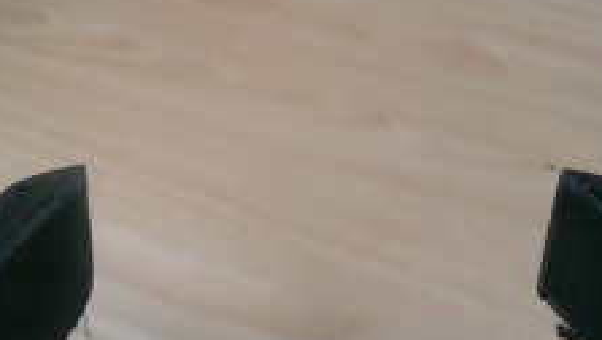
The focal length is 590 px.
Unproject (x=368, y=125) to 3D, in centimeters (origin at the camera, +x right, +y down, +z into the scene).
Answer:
(2.8, -1.9, 25.1)

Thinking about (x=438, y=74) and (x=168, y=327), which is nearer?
(x=168, y=327)

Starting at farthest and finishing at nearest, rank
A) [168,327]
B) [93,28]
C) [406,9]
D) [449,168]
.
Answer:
[406,9]
[93,28]
[449,168]
[168,327]

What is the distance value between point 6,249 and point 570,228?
79mm

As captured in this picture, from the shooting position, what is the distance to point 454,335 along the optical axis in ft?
0.62

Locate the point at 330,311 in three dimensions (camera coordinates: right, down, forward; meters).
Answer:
(0.009, 0.045, 0.187)

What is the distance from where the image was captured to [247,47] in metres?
0.28

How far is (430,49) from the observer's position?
295 millimetres

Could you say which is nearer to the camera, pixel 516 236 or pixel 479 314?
pixel 479 314

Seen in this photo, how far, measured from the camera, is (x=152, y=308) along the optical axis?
0.18m

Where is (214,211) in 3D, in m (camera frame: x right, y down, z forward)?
(-0.031, 0.015, 0.208)

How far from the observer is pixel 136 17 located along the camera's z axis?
284mm

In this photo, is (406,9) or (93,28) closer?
(93,28)

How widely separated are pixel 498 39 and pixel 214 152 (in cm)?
16.9

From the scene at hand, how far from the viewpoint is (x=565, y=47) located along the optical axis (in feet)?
1.03

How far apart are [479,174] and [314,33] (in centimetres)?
10.8

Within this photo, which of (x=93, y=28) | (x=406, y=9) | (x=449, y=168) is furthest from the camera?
(x=406, y=9)

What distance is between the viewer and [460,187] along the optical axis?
0.23m

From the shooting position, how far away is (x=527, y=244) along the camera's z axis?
21.8 cm

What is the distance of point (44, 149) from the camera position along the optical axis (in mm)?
217

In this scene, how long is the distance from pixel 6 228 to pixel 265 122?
17.7cm

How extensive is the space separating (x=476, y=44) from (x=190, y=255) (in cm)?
19.0

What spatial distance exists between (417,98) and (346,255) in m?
0.10
